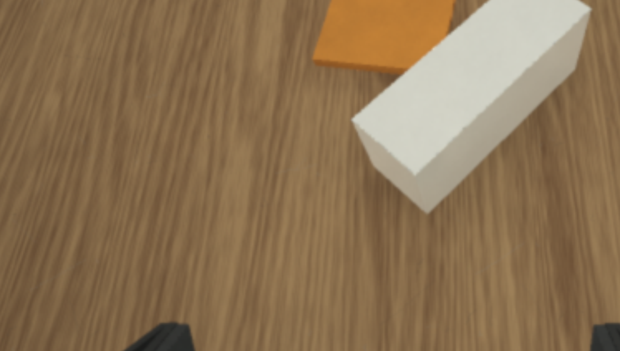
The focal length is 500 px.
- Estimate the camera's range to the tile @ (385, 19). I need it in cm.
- Roughly 26.5 cm.
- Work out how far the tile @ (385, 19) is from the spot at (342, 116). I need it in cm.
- About 5.9 cm.
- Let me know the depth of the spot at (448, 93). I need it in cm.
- It's 19.1 cm away.
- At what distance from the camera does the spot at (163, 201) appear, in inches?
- Roughly 10.4 in from the viewpoint.
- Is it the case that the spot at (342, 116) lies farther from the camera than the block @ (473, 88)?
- Yes
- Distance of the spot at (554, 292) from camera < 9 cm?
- No
